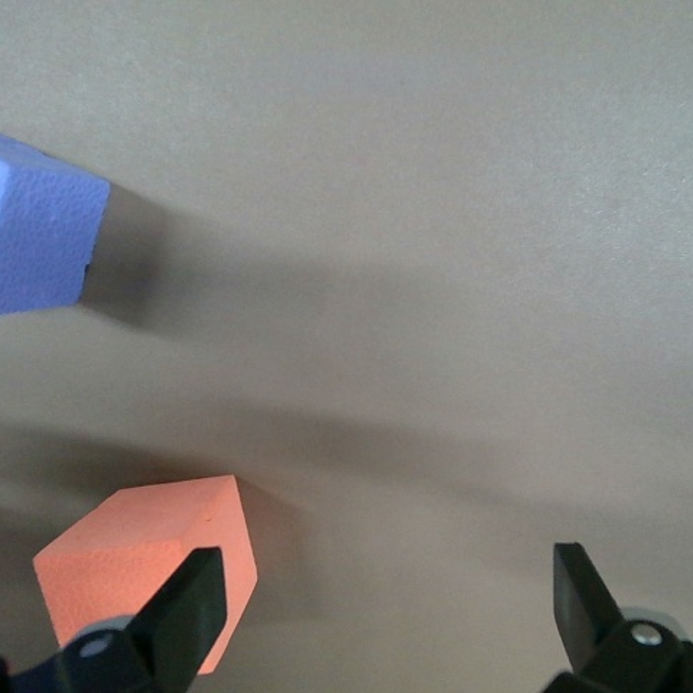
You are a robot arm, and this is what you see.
Estimate how much forward motion is left before the fingertips draw even with the purple block near <31, 205>. Measure in m.
~0.051 m

The gripper tips — how far from the orange block near <98, 573> in m?
~0.126 m

Before grasping, in my camera's picture, do I need to go up or down to point straight at the purple block near <31, 205>?
up

left or right of the gripper, the purple block near <31, 205>?
left

